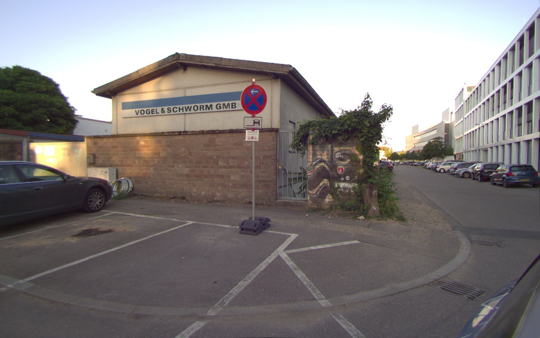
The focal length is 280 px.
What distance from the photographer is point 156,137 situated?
32.3ft

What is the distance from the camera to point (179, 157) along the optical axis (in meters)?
9.53

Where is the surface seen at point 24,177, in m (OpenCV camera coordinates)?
(-5.96, 0.28, 6.89)

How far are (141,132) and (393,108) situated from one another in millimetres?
8219

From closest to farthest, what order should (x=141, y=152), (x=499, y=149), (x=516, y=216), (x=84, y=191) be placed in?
1. (x=84, y=191)
2. (x=516, y=216)
3. (x=141, y=152)
4. (x=499, y=149)

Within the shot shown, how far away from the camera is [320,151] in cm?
776

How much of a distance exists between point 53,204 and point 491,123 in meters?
49.0

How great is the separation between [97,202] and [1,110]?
1393cm

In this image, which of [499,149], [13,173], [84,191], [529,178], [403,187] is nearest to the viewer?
[13,173]

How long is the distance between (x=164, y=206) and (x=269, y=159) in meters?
3.33

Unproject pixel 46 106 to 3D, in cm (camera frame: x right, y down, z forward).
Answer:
(-1384, -359, 1756)

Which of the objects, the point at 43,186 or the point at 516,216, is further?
the point at 516,216

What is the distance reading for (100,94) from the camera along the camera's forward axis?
1101 centimetres

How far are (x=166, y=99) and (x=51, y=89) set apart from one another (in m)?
13.7

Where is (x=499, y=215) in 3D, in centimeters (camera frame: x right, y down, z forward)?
(699, 142, 837)

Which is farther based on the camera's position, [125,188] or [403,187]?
[403,187]

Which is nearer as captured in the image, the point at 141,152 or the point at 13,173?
the point at 13,173

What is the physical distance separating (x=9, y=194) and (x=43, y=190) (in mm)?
656

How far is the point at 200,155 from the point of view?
9189 millimetres

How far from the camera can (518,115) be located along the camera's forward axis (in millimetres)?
29035

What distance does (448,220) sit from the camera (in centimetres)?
766

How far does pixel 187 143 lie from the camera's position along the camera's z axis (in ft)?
30.8

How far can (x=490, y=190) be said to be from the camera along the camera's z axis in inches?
584
